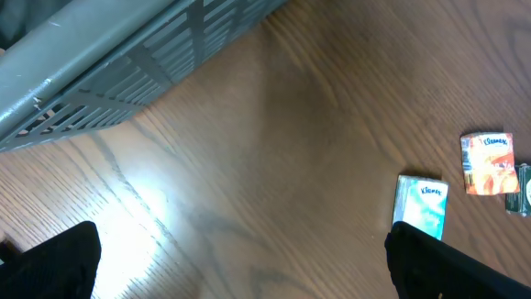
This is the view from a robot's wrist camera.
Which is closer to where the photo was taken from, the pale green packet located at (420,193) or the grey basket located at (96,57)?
The grey basket.
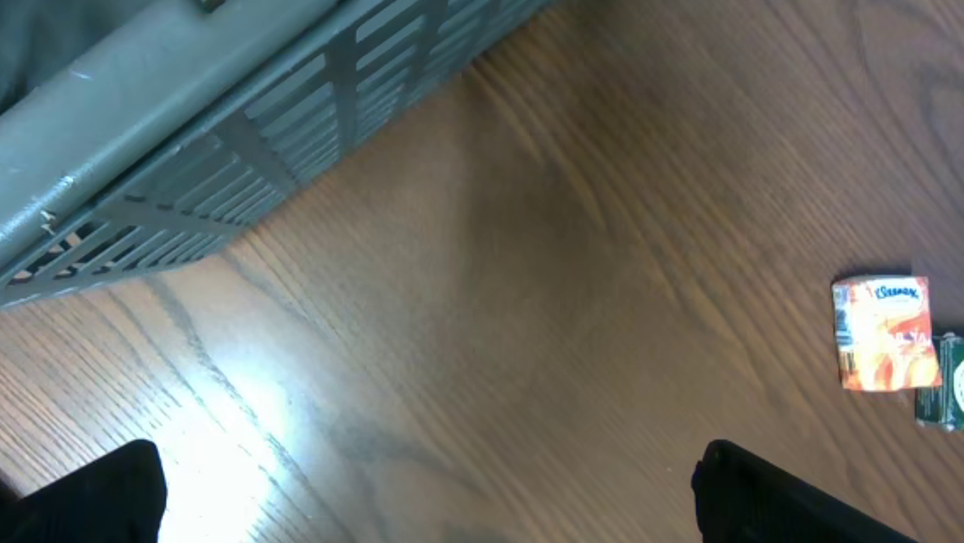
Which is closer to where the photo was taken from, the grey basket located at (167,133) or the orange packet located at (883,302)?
The grey basket.
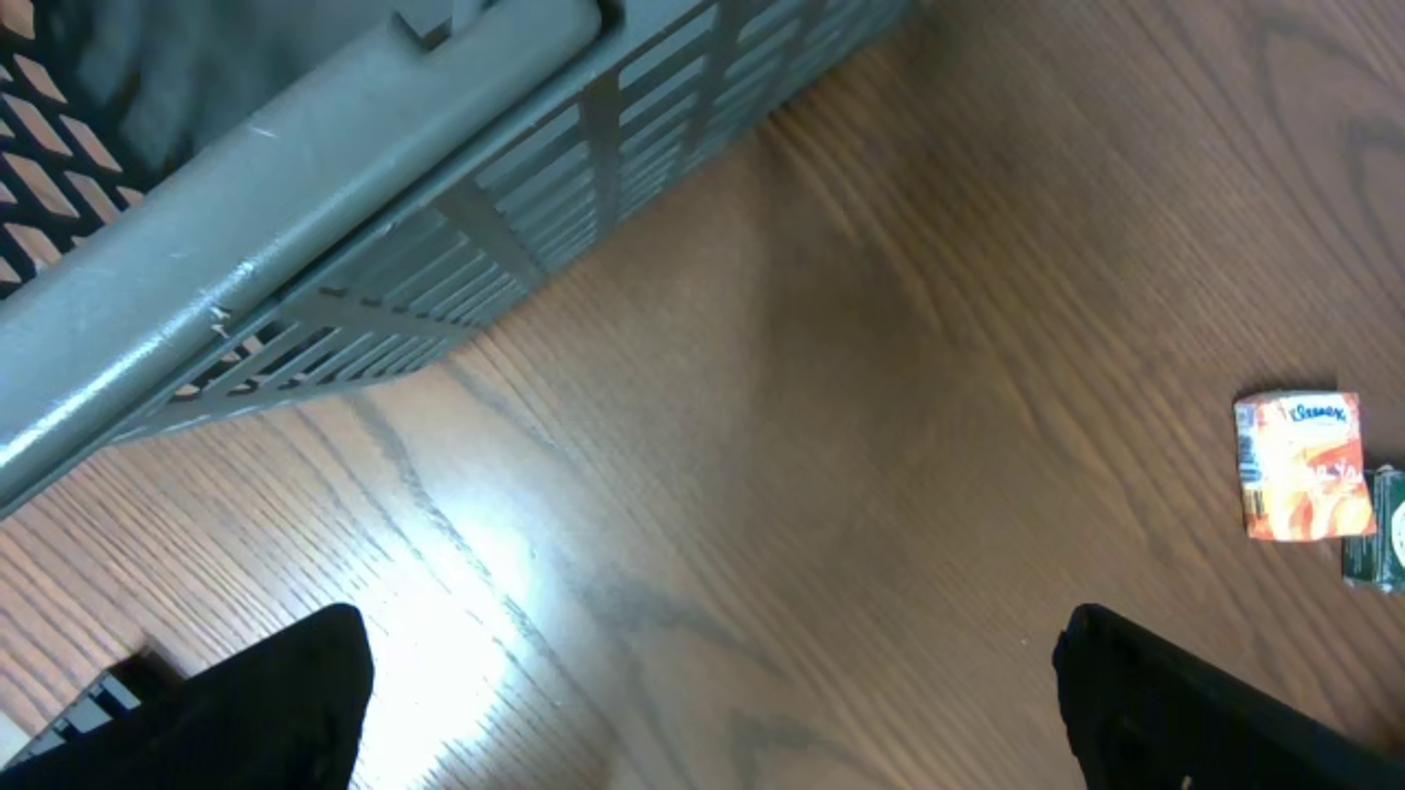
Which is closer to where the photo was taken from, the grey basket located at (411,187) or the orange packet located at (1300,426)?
The grey basket.
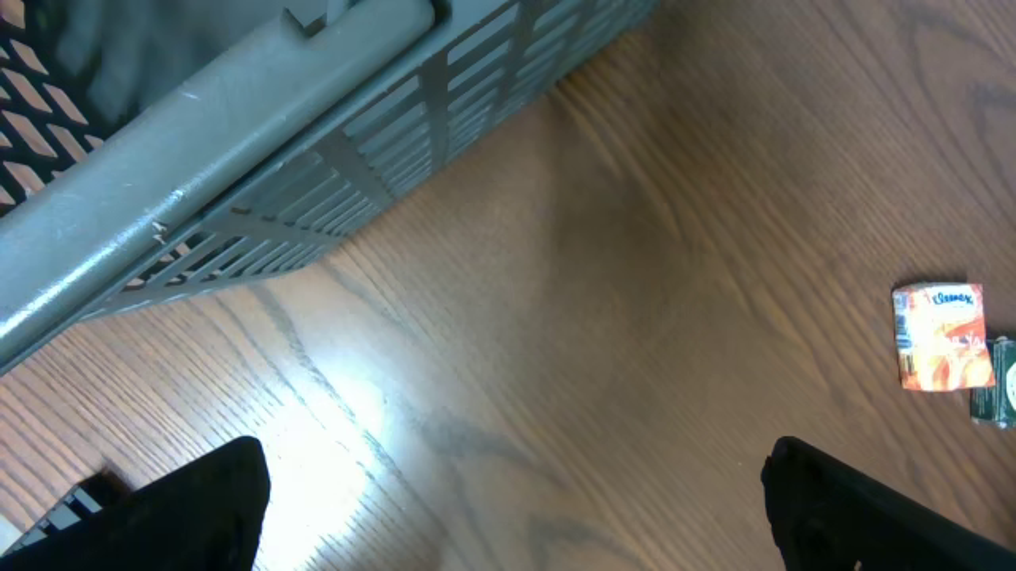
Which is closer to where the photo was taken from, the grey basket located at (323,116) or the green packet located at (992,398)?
The grey basket.
